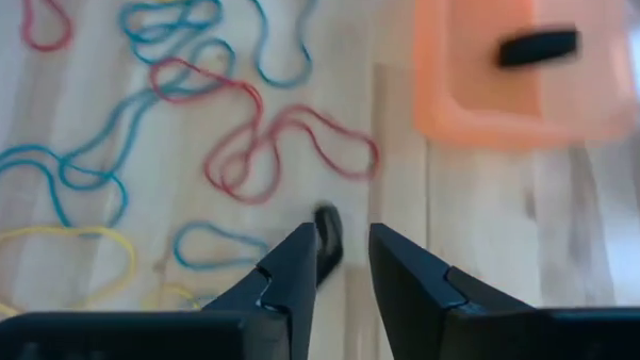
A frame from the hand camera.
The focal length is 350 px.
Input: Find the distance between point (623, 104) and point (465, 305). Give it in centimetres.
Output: 25.9
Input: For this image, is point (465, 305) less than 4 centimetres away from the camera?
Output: no
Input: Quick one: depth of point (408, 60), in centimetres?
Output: 27.8
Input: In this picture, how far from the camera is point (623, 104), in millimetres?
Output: 234
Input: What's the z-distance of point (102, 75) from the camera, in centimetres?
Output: 24.6
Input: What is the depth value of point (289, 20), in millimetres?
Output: 273
